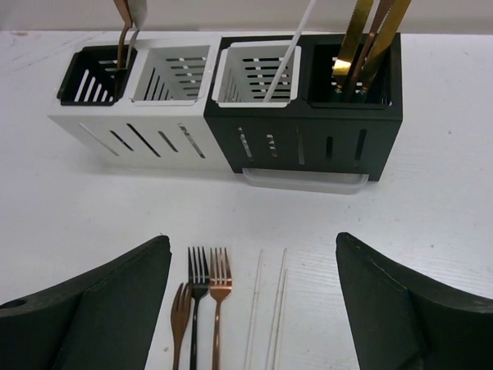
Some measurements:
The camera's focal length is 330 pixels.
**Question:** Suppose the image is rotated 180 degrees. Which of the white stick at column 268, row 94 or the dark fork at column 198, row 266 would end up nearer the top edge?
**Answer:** The dark fork

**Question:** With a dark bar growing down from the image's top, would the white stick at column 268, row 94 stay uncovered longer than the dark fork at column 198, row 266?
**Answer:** No

